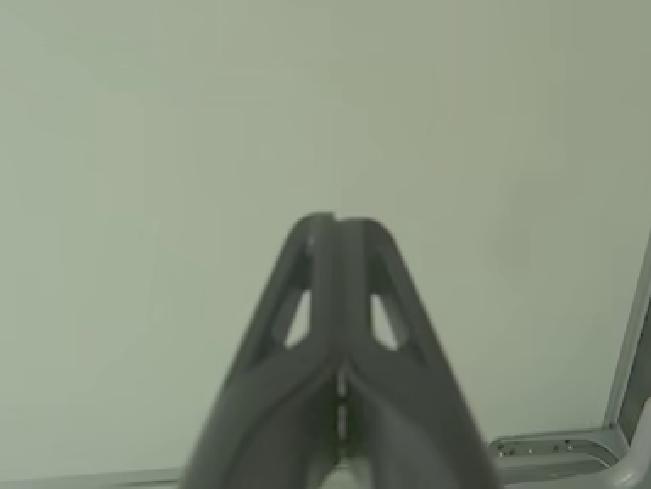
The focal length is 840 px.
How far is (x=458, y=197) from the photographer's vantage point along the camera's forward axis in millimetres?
898

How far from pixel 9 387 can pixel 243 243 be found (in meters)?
0.356

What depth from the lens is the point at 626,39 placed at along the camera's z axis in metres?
0.796

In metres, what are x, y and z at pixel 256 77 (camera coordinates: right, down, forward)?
(-0.066, -0.161, 0.788)

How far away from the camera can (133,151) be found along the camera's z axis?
828 millimetres

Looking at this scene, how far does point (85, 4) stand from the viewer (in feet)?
2.396

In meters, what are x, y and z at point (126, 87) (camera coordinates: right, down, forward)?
(-0.190, -0.150, 0.783)

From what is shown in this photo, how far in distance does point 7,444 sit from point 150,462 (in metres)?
0.183

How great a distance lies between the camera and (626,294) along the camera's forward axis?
1.008 m

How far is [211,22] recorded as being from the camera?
2.464ft

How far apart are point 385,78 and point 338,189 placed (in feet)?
0.442

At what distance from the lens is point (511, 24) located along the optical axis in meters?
0.775

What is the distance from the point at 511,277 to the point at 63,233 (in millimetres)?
505

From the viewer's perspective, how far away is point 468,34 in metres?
0.778

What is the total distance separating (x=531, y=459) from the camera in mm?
1133

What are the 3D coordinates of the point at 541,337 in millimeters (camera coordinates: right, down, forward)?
(265, 112, 1041)
